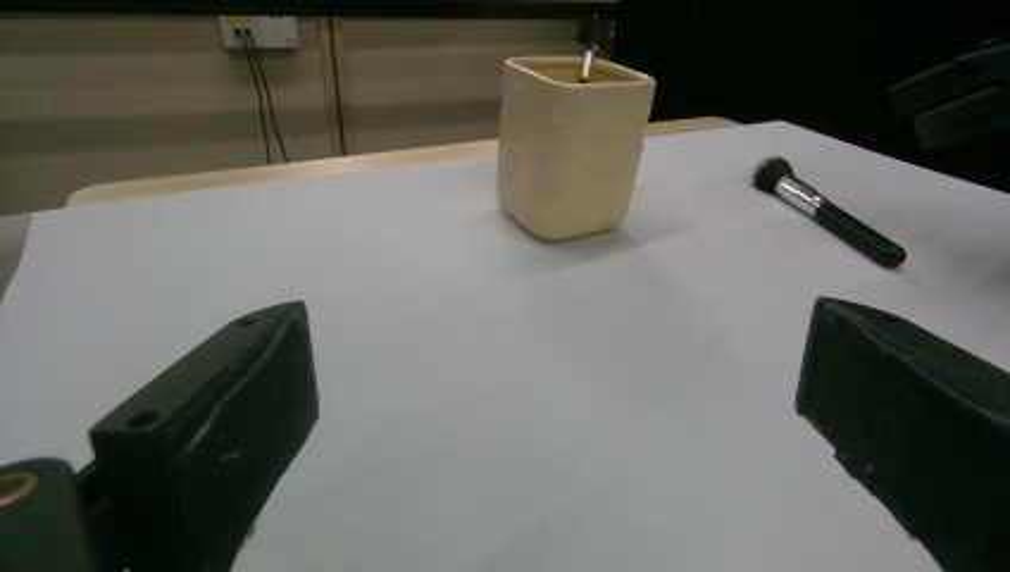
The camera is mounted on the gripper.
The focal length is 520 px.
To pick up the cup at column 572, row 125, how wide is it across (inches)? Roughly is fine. roughly 4 inches
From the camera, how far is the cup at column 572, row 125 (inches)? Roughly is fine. roughly 12 inches
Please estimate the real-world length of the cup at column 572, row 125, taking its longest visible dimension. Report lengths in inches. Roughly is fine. roughly 5 inches
